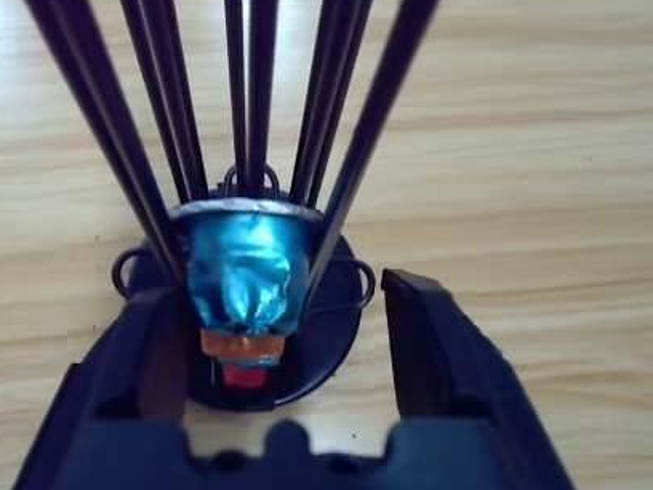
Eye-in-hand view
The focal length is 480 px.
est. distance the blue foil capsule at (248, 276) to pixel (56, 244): 16.7 cm
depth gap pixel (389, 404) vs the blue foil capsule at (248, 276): 12.0 cm
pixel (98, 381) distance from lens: 7.7 cm
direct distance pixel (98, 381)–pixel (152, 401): 1.1 cm
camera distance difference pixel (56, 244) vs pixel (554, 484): 15.3 cm
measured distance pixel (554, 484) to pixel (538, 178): 23.5 cm
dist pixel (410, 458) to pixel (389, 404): 16.6 cm
